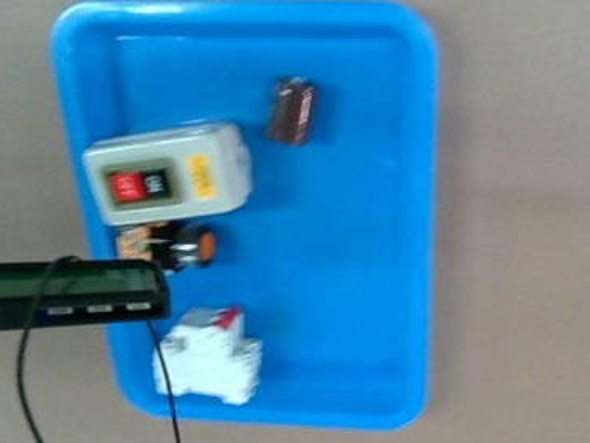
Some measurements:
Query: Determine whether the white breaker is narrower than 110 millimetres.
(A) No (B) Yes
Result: (B) Yes
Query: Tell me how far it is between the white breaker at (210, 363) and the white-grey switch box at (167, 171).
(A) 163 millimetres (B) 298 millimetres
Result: (A) 163 millimetres
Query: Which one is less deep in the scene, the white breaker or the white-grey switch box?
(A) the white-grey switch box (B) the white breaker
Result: (A) the white-grey switch box
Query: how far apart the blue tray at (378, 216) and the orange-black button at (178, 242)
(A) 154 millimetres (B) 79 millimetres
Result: (A) 154 millimetres
